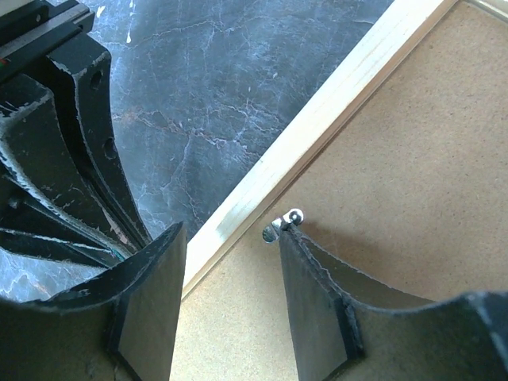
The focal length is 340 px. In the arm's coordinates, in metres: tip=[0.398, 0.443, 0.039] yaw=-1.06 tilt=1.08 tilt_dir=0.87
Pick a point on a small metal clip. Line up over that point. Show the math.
Small metal clip: pixel (298, 213)
Going straight down, the gripper lands at: (262, 229)
Gap right in the picture ≈ 0.019 m
Gap up in the picture ≈ 0.008 m
Picture right, in the arm's axes = (cos(yaw), sin(yaw)) = (cos(-1.06), sin(-1.06)) = (0.489, -0.872)
Picture up, in the arm's axes = (-sin(yaw), cos(yaw)) = (0.872, 0.489)
Move = gap right × picture right + gap up × picture up = 0.019 × (0.489, -0.872) + 0.008 × (0.872, 0.489) = (0.016, -0.013) m
Target = tip + move = (0.398, 0.443) + (0.016, -0.013) = (0.414, 0.430) m
Length of the move = √(0.016² + (-0.013)²) = 0.021 m
Lined up already (within 0.02 m)? 0.021 ≥ 0.02, so no
